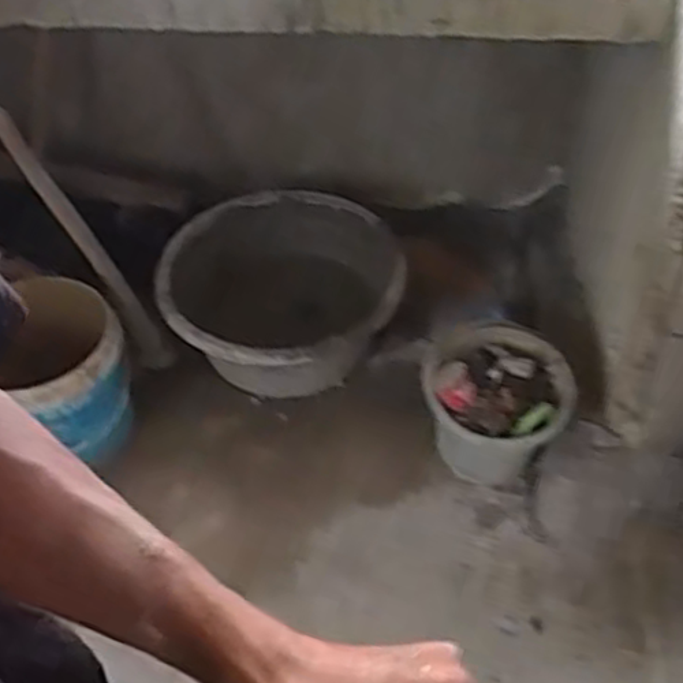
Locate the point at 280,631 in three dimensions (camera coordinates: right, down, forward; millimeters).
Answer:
(-26, 124, 367)

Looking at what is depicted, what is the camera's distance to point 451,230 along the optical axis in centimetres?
203.0

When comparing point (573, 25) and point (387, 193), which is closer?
point (573, 25)

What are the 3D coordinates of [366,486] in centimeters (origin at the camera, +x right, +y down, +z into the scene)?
(5.1, 28.4, 165.2)

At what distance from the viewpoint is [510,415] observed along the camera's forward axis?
145.0 cm

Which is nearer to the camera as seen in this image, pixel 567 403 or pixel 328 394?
pixel 567 403

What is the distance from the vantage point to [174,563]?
378mm

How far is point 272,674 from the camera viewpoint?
13.83 inches

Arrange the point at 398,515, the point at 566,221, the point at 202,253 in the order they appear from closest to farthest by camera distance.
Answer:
the point at 398,515
the point at 202,253
the point at 566,221

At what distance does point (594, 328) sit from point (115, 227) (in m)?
1.037

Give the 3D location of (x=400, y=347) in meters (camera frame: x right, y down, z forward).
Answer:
(0.129, 0.012, 1.794)

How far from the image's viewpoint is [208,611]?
366 millimetres

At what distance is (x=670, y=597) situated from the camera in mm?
1401

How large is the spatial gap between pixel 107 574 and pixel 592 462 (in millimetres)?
1314

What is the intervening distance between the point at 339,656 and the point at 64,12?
113.4 cm

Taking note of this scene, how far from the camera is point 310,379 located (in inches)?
66.33

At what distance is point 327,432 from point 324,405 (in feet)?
0.202

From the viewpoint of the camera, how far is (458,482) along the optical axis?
5.364 ft

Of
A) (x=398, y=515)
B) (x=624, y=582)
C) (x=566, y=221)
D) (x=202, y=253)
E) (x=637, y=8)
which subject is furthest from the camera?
(x=566, y=221)

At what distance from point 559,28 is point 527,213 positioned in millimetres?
900

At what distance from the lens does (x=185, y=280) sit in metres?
1.777

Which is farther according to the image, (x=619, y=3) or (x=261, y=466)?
(x=261, y=466)

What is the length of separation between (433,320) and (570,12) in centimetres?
86.4
